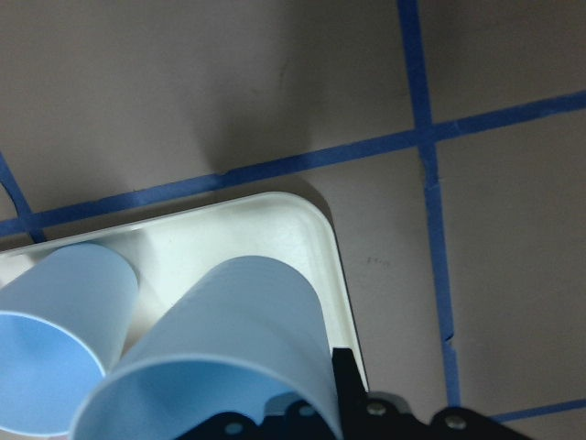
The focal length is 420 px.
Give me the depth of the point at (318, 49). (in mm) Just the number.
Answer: 220
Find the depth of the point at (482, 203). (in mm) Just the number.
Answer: 259
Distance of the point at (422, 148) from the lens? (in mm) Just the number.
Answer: 244
